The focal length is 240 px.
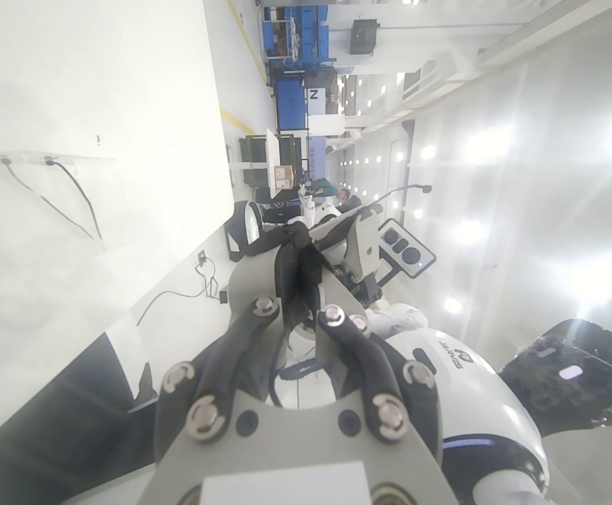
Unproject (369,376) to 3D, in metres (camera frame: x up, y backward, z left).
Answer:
(-0.036, -0.069, -0.018)

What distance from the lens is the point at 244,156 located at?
3.606 meters

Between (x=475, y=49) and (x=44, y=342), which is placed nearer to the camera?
(x=44, y=342)

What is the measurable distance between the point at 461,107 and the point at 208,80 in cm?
527.6

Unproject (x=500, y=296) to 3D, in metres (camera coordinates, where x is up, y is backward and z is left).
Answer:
(-0.706, -3.789, -3.095)

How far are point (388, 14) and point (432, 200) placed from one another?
11.257 ft

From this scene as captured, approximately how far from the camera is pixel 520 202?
3.484 meters

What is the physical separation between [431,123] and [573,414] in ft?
19.183

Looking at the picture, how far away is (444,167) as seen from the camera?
15.445 ft

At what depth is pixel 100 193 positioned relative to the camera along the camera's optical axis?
0.928 feet

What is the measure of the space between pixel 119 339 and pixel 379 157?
22.743ft

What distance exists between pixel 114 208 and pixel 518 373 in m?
0.814

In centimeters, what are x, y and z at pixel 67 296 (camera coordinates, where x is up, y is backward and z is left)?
(-4.5, -23.8, 24.1)

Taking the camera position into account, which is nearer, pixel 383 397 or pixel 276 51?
pixel 383 397

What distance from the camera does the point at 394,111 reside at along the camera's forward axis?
557.6cm

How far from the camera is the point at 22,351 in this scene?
19.8 cm

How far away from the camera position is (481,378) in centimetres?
44.8

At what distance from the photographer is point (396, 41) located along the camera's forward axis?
4.392 metres

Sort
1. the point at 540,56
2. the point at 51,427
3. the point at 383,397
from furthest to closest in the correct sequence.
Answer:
the point at 540,56
the point at 51,427
the point at 383,397

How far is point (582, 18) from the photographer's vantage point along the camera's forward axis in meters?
2.824

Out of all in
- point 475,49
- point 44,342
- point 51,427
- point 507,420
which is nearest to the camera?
point 44,342

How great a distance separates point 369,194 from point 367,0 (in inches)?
151.88

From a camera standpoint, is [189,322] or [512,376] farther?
[189,322]
